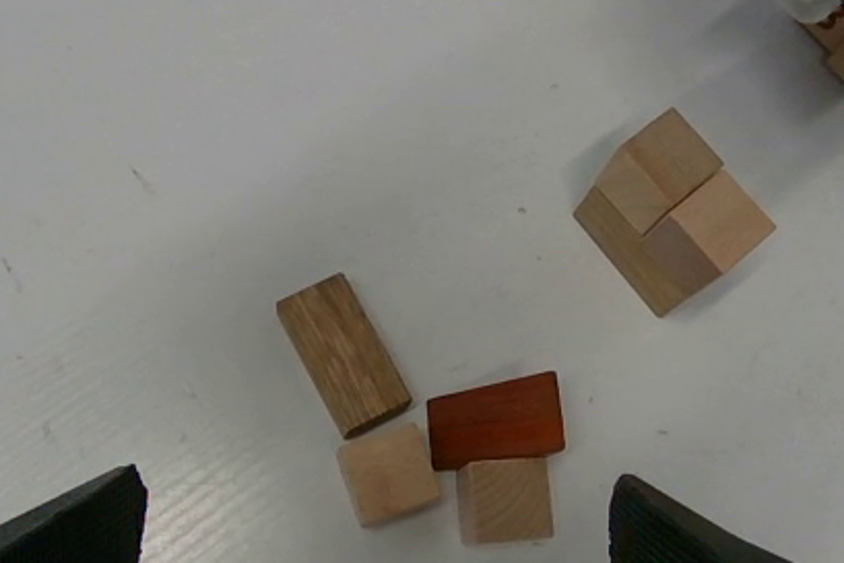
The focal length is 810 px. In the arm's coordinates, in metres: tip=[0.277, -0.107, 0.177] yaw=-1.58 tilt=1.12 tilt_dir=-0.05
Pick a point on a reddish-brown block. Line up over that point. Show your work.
Reddish-brown block: at (510, 417)
Spot straight below the gripper: (350, 540)
Error right in the image ≈ 0.058 m
Error up in the image ≈ 0.045 m
Image right, in the arm's axes = (cos(yaw), sin(yaw)) = (cos(-1.58), sin(-1.58)) = (-0.009, -1.000)
Image up, in the arm's axes = (-sin(yaw), cos(yaw)) = (1.000, -0.009)
Move = error right × image right + error up × image up = 0.058 × (-0.009, -1.000) + 0.045 × (1.000, -0.009) = (0.044, -0.058) m
Target = tip + move = (0.277, -0.107) + (0.044, -0.058) = (0.321, -0.165) m
Distance to move = √(0.044² + (-0.058)²) = 0.073 m
Lined up before moving (within 0.02 m)? 0.073 ≥ 0.02, so no
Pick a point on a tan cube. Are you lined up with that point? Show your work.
Tan cube: at (391, 477)
Spot straight below the gripper: (350, 540)
Error right in the image ≈ 0.014 m
Error up in the image ≈ 0.021 m
Image right, in the arm's axes = (cos(yaw), sin(yaw)) = (cos(-1.58), sin(-1.58)) = (-0.009, -1.000)
Image up, in the arm's axes = (-sin(yaw), cos(yaw)) = (1.000, -0.009)
Move = error right × image right + error up × image up = 0.014 × (-0.009, -1.000) + 0.021 × (1.000, -0.009) = (0.021, -0.014) m
Target = tip + move = (0.277, -0.107) + (0.021, -0.014) = (0.298, -0.121) m
Distance to move = √(0.021² + (-0.014)²) = 0.025 m
Lined up (within 0.02 m)? 0.025 ≥ 0.02, so no
